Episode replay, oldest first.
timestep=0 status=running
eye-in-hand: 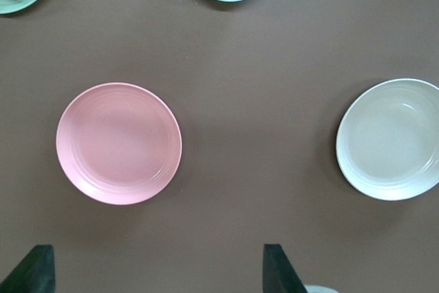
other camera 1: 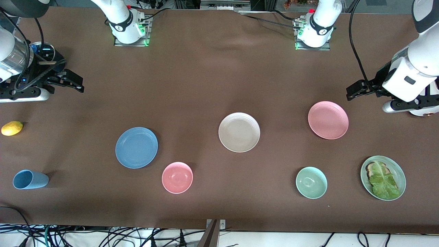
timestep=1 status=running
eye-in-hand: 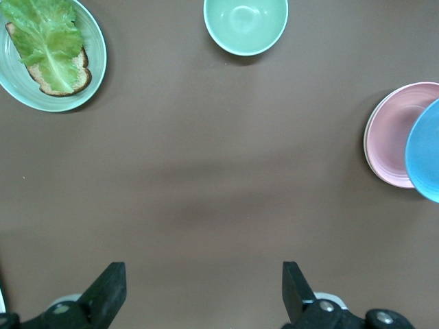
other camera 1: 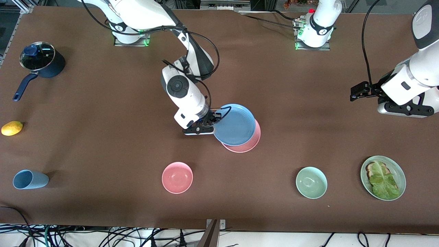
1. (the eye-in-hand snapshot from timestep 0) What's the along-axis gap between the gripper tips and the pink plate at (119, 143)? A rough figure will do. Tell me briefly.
Roughly 42 centimetres.
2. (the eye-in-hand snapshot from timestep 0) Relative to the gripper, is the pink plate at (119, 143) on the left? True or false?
True
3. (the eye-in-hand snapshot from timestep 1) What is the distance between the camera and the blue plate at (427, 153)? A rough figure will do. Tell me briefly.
Close to 43 centimetres.
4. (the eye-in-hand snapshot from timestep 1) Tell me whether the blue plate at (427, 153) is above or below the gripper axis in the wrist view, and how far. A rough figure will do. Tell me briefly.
Jog 6 centimetres up.
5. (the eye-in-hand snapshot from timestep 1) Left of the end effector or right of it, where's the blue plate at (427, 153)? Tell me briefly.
Right, that's it.
